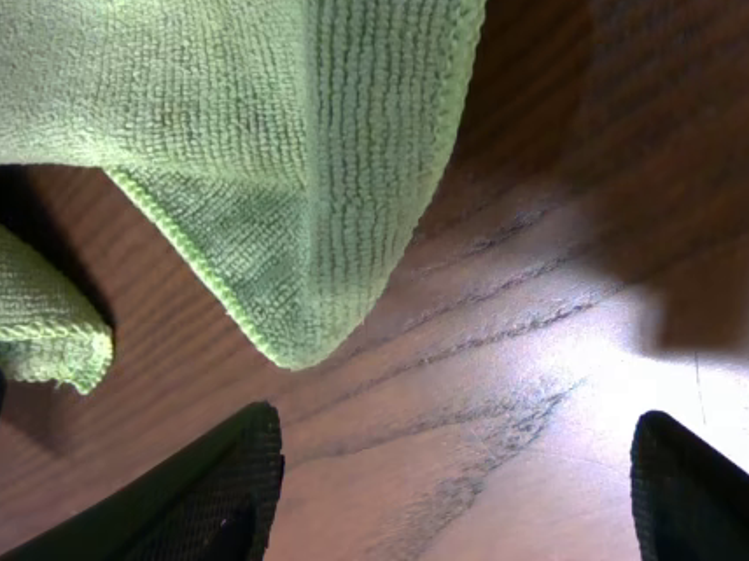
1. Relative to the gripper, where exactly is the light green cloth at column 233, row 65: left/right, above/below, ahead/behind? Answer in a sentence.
Reaching the light green cloth means the fingers travel 1.7 inches to the left, 2.2 inches up and 1.8 inches forward.
